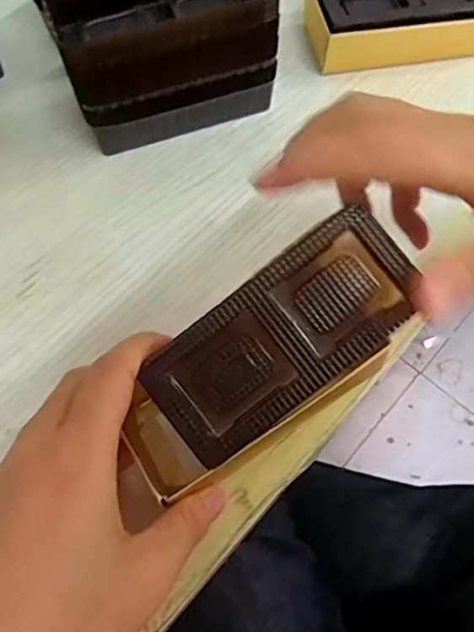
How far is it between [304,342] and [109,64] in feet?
0.572

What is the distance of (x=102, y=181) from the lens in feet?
1.057

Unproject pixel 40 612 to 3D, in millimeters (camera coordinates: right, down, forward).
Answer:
(-56, 84, 165)

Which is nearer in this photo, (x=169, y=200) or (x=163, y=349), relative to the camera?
(x=163, y=349)

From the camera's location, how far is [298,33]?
1.234 feet

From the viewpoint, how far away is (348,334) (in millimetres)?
221

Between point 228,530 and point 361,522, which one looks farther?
point 361,522

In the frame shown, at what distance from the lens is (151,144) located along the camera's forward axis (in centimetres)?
33.0

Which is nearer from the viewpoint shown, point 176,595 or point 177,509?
point 177,509

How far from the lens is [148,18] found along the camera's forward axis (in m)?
0.295

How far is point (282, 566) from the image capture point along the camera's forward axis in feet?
1.130

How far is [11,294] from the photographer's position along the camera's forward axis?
0.292 meters

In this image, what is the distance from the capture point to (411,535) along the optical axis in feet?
1.358

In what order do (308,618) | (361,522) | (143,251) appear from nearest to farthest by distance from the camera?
(143,251), (308,618), (361,522)

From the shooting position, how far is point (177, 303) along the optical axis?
290mm

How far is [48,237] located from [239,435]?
0.529ft

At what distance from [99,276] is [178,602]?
160 millimetres

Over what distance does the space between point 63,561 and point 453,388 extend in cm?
96.1

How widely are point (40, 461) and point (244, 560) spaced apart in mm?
180

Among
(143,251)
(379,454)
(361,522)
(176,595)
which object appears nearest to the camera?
(176,595)

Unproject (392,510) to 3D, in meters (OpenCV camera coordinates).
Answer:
(0.119, 0.148, 0.429)

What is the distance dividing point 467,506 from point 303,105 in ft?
1.076

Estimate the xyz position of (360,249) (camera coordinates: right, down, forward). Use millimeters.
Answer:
(48, -26, 215)
